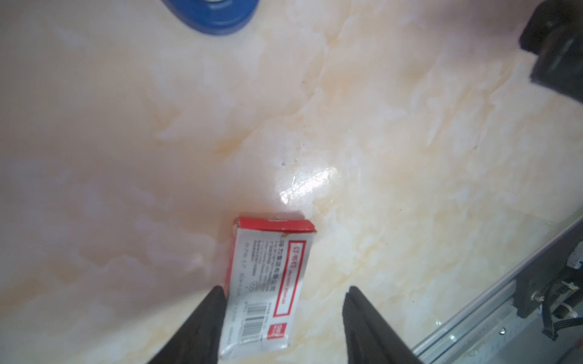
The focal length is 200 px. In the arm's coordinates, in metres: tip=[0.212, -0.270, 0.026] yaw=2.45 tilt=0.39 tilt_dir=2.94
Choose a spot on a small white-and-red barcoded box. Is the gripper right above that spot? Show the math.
Small white-and-red barcoded box: at (272, 244)
Spot straight below the gripper: (275, 283)
Gap right in the image ≈ -0.001 m
Gap up in the image ≈ 0.021 m
Image right, in the arm's axes = (cos(yaw), sin(yaw)) = (cos(2.45), sin(2.45)) = (-0.770, 0.638)
Image up, in the arm's axes = (-sin(yaw), cos(yaw)) = (-0.638, -0.770)
Move = gap right * image right + gap up * image up = -0.001 * (-0.770, 0.638) + 0.021 * (-0.638, -0.770) = (-0.013, -0.017) m
Goal = tip + move = (0.212, -0.270) + (-0.013, -0.017) = (0.199, -0.287) m
Length of the move = sqrt((-0.013)^2 + (-0.017)^2) = 0.021 m
Lined up (within 0.02 m)? 0.021 >= 0.02, so no
